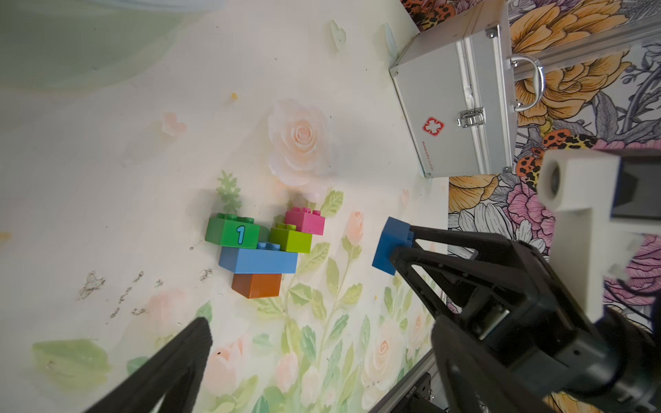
depth from camera, the case at 439,89 vs the lego at 257,259: farther
direction to move the case at 439,89 to reach the lego at 257,259, left or right: left
the on-screen vertical direction for getting the case at 439,89 to the lego at 257,259 is down
